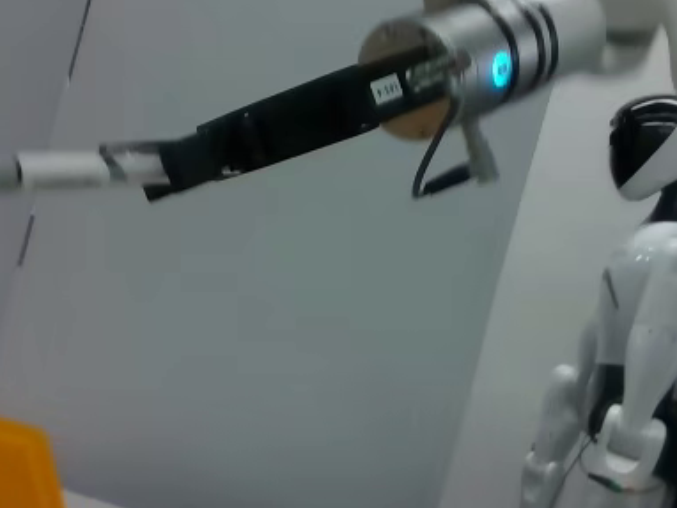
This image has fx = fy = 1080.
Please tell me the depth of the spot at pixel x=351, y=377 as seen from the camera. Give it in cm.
87.5
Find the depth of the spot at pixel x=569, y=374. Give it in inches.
86.9
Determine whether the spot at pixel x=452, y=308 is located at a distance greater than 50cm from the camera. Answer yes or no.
yes
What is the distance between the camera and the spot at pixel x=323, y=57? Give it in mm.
870
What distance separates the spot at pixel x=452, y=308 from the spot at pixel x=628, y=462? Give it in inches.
41.7
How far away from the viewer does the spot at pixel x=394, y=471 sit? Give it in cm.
87.9
